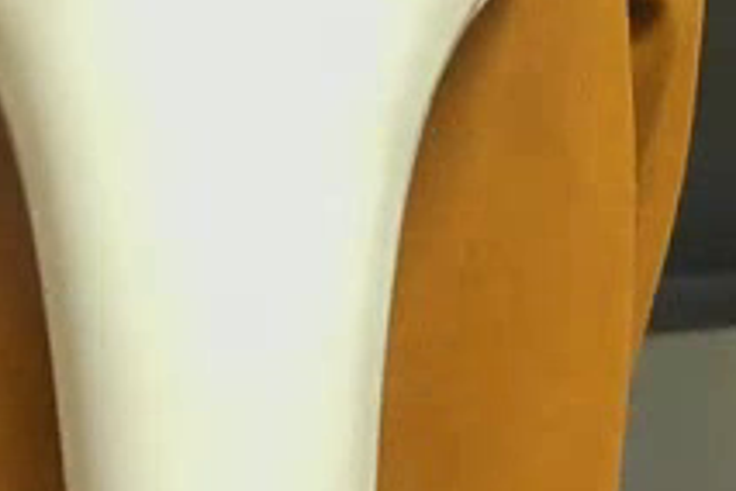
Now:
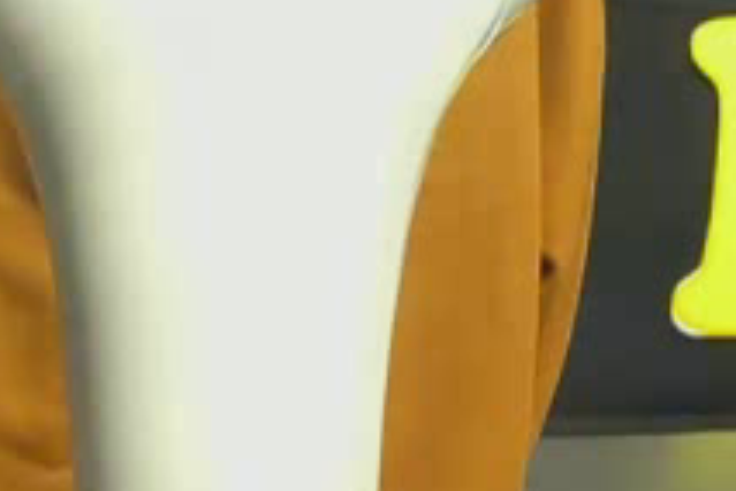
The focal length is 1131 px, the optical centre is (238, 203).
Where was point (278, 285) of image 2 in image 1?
moved
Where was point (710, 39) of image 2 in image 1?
out of view
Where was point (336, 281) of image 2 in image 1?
moved
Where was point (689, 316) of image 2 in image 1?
out of view
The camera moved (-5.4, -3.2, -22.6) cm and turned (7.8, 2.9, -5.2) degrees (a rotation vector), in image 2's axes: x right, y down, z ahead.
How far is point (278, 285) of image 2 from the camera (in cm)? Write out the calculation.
In image 1: it moved, so can't triangulate
Estimated depth ≈ 11.6 cm
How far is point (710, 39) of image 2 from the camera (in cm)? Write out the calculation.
In image 1: out of view, so can't triangulate
Estimated depth ≈ 86.7 cm
